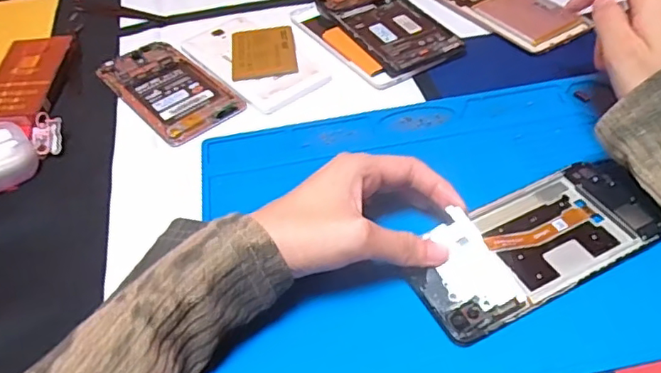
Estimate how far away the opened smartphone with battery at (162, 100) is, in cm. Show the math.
Edges: (96, 70), (245, 107)
Actual span ~ 12.8 cm
Span in the image = sqrt((245 - 96)**2 + (107 - 70)**2) = 154 px
Focal length ~ 560 px
Distance from the camera = focal length * actual span / span in the image = 560 * 12.8 / 154 = 46.5 cm
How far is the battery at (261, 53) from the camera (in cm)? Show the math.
Edges: (231, 57), (295, 49)
Actual span ~ 5.7 cm
Span in the image = sqrt((295 - 231)**2 + (57 - 49)**2) = 64 px
Distance from the camera = focal length * actual span / span in the image = 560 * 5.7 / 64 = 49.9 cm
